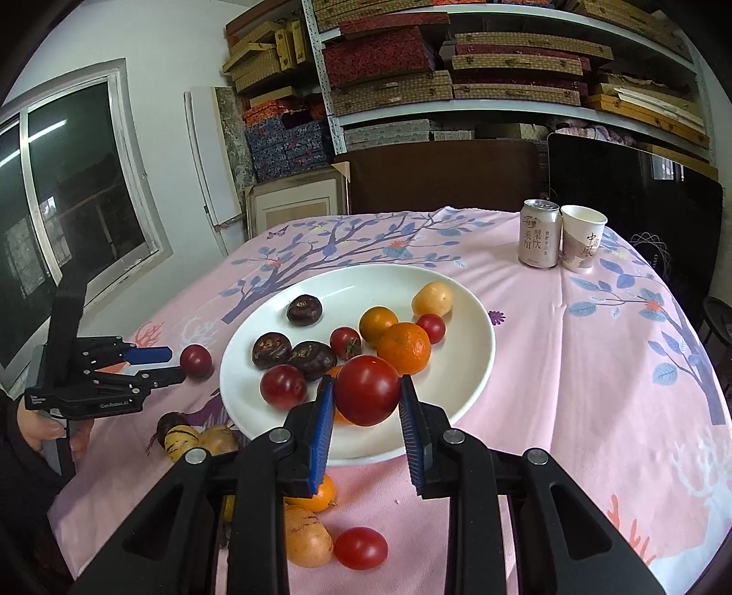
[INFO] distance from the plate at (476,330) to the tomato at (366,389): 16.8 centimeters.
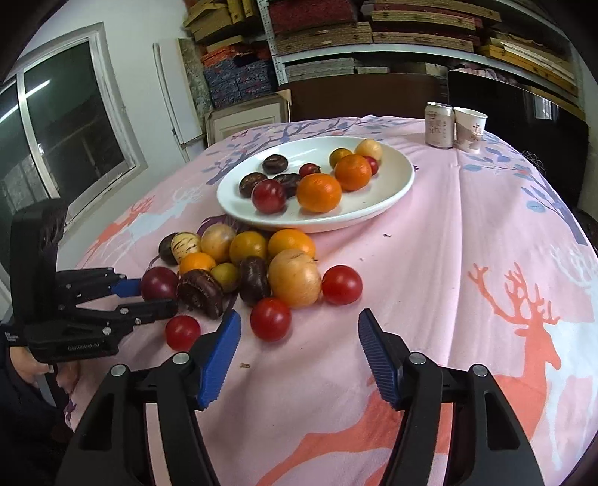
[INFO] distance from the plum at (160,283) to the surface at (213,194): 23.4 centimeters.
